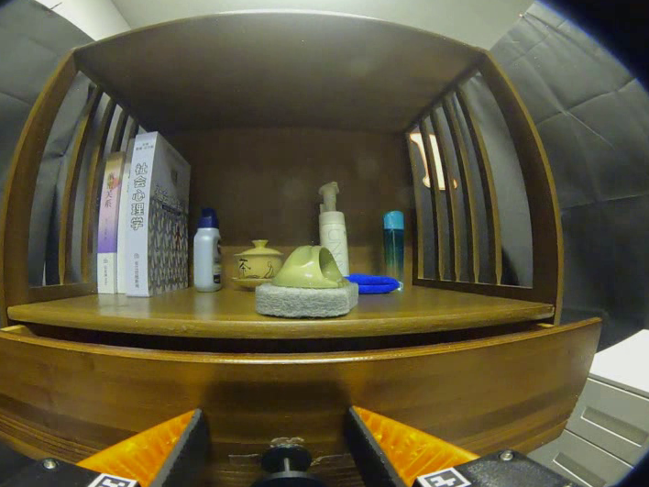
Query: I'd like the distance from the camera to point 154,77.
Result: 33.1 centimeters.
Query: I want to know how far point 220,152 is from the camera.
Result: 54.6 centimeters.
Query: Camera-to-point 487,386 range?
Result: 14.9 centimeters.
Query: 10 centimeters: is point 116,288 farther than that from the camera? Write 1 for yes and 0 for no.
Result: 1
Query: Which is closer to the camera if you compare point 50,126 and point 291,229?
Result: Point 50,126.
